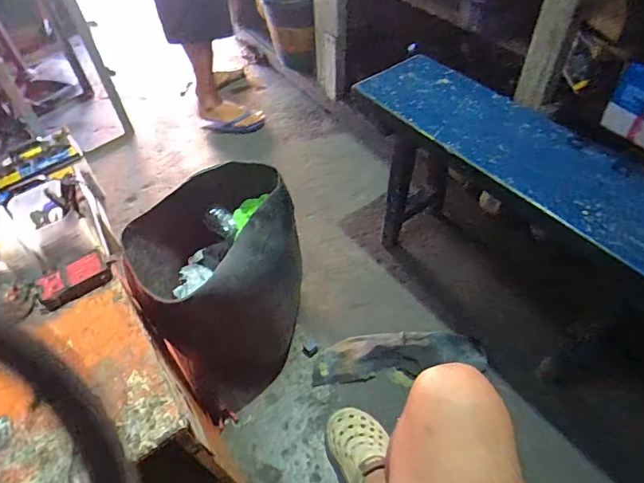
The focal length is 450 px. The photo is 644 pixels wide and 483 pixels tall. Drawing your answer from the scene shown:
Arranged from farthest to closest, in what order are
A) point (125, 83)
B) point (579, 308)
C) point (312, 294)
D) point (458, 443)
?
point (125, 83) → point (312, 294) → point (579, 308) → point (458, 443)

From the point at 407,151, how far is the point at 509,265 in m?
0.450

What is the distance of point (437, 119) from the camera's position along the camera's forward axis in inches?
39.48

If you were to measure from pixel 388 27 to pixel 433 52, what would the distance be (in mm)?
230

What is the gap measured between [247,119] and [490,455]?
4.865 feet

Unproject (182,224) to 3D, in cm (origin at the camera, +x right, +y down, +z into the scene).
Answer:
(-32.8, -4.1, 105.2)

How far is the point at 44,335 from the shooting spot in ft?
2.230

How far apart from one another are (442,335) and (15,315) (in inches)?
35.38

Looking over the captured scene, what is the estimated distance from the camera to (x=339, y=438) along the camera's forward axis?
972mm

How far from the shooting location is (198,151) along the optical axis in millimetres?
1691

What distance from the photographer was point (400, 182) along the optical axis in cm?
120.6

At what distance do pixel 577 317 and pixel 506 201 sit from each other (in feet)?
1.077

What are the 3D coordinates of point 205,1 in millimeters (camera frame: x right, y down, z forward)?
(-381, -780, 1448)

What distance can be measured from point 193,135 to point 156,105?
29.8 centimetres

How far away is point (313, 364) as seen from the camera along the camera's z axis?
44.43 inches

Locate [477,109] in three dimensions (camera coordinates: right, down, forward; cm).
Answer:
(34.8, -29.7, 101.8)

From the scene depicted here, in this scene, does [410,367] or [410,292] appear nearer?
[410,367]

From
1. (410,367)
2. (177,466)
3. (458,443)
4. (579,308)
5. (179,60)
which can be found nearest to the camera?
(458,443)

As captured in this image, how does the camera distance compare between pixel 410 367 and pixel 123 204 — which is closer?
pixel 410 367

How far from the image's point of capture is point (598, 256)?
77.6 centimetres

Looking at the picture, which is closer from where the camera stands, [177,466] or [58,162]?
[177,466]

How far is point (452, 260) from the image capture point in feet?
4.511

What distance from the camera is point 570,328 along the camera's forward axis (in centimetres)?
102.8
